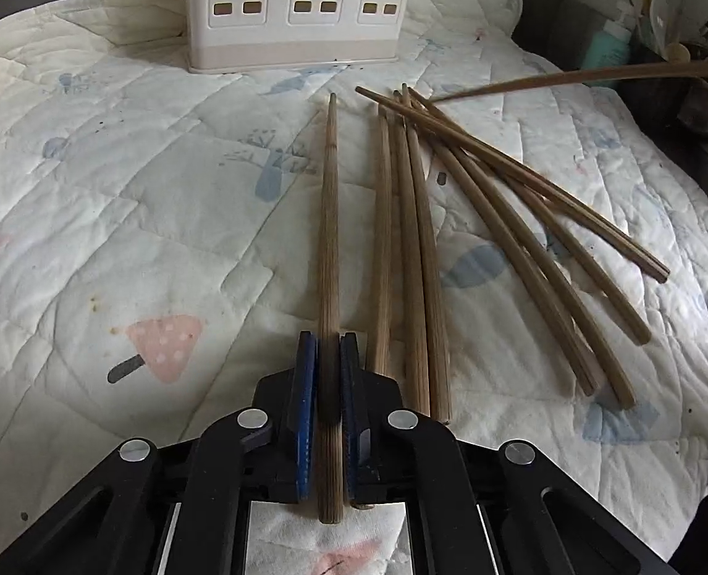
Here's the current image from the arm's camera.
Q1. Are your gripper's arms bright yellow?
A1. No, they're black.

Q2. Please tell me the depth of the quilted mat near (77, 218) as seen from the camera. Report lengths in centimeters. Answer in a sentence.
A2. It's roughly 14.2 cm from the lens.

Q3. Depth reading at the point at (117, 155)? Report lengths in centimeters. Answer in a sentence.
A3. Its depth is about 17.2 cm.

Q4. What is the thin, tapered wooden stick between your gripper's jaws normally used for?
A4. Picking up food.

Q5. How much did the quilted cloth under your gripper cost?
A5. Can't tell from the photo.

